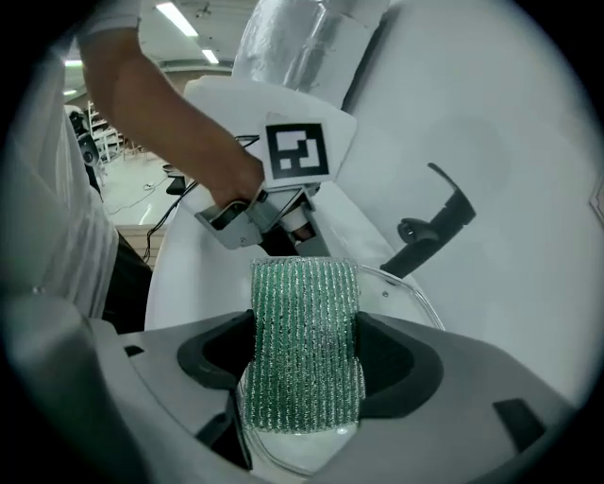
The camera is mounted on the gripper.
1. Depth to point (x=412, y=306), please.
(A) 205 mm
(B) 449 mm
A
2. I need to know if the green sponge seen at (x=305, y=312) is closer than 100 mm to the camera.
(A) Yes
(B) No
A
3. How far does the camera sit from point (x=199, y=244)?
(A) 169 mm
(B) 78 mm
A
